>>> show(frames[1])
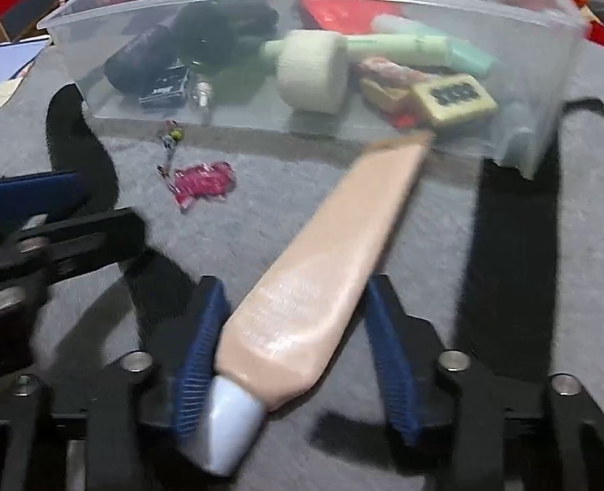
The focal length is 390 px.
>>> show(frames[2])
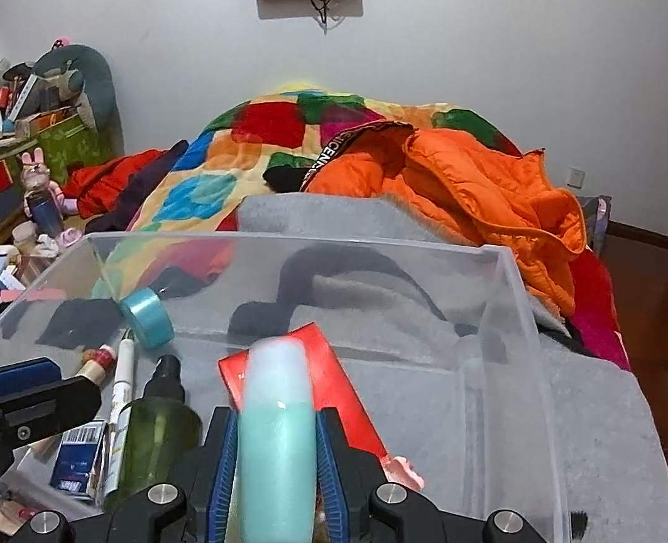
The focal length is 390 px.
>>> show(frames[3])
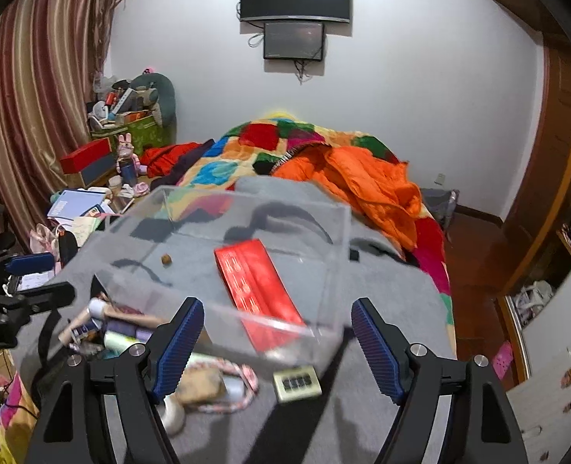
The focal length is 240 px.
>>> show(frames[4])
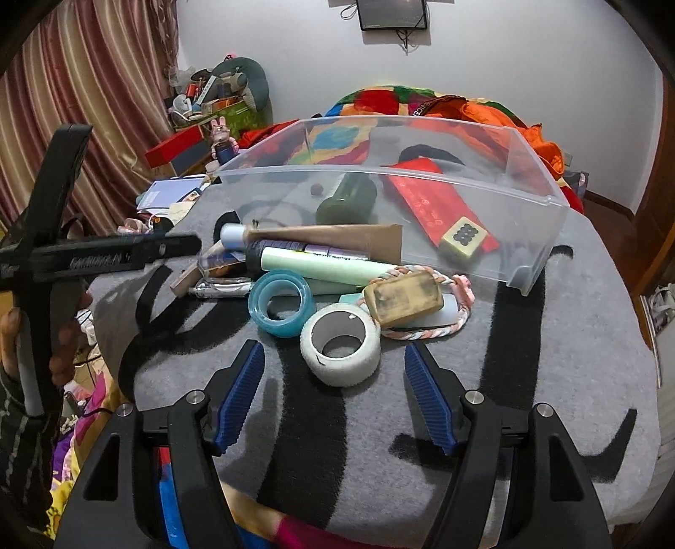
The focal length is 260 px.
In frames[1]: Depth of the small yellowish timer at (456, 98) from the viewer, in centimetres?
The camera is 14 centimeters from the small yellowish timer at (456, 98).
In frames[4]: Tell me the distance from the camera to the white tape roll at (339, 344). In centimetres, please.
Somewhere near 15 centimeters.
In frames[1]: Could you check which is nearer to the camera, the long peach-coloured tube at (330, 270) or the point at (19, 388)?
Pretty sure it's the point at (19, 388).
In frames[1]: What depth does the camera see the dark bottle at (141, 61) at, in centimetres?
Maybe 16 centimeters.
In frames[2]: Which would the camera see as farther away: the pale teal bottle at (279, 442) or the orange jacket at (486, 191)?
That would be the orange jacket.
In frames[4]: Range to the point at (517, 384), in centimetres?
It's roughly 11 centimeters from the lens.
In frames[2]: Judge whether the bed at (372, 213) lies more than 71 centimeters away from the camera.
No
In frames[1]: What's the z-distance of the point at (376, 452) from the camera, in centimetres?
Its depth is about 10 centimeters.
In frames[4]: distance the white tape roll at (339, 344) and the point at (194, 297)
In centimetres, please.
13 centimeters
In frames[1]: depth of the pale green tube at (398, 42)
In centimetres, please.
Approximately 12 centimeters.
